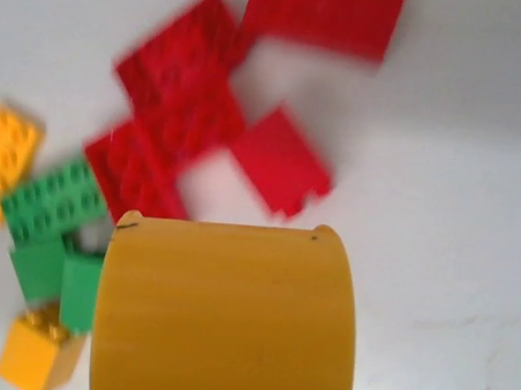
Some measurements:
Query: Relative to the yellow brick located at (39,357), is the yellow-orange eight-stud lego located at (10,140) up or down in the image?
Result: Up
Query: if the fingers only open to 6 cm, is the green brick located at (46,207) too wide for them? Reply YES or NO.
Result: NO
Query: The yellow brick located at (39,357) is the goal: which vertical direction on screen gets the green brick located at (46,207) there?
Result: Down
